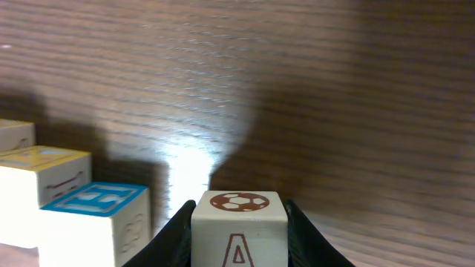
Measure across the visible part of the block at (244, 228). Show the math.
Actual size ≈ 3.0 cm
Edge pixels: (191, 228), (286, 228)
Size in the image = 286 - 191 = 95 px
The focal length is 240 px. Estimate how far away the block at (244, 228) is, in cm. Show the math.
Distance from the camera = focal length * actual size / size in the image = 240 * 3.0 / 95 = 7.6 cm
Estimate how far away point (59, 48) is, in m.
0.11
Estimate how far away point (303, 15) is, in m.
0.09
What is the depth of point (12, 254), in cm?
13.0
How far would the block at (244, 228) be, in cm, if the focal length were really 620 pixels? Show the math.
Distance from the camera = focal length * actual size / size in the image = 620 * 3.0 / 95 = 19.6 cm
